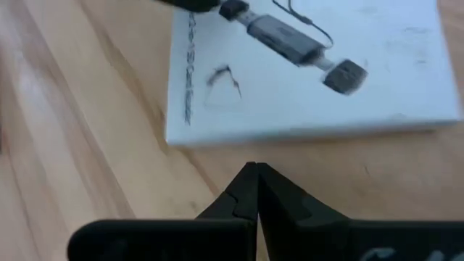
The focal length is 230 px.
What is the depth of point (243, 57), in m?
0.109
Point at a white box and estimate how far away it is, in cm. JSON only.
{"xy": [386, 32], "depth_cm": 9.3}
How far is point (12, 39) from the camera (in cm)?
18.1
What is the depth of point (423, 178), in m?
0.081
